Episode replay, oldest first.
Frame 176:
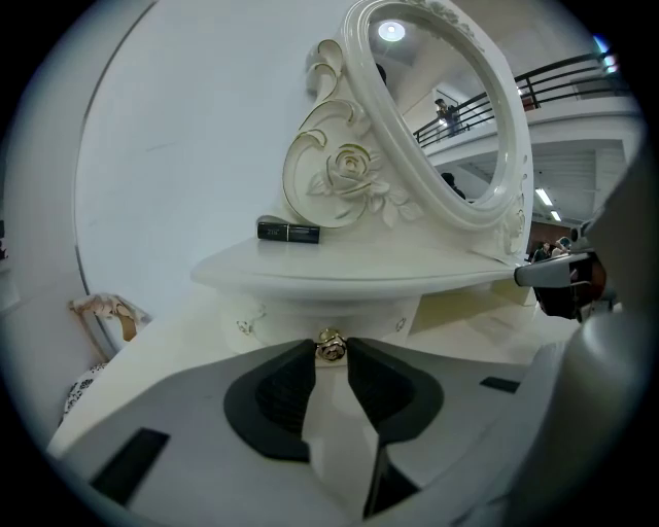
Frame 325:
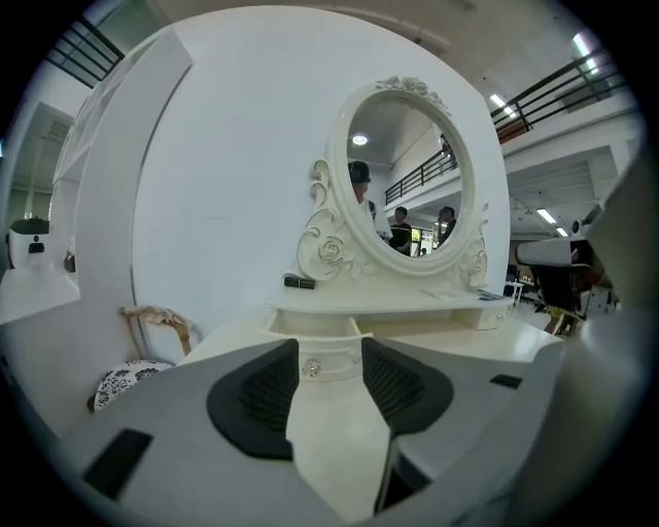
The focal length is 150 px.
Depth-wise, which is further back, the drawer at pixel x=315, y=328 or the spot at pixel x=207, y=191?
That would be the spot at pixel x=207, y=191.

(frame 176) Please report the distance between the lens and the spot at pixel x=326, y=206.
Estimated at 7.5 inches.

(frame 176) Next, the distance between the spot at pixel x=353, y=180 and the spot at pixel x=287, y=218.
It's about 3.7 inches.

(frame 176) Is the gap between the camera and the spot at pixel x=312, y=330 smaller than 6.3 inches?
Yes.

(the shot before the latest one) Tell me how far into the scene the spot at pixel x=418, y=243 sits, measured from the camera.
Approximately 9.2 inches.

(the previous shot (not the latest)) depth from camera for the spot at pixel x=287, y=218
7.4 inches.

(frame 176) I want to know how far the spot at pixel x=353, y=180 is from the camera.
It's roughly 6.9 inches from the lens.

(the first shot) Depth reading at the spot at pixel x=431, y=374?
Approximately 1.9 inches.

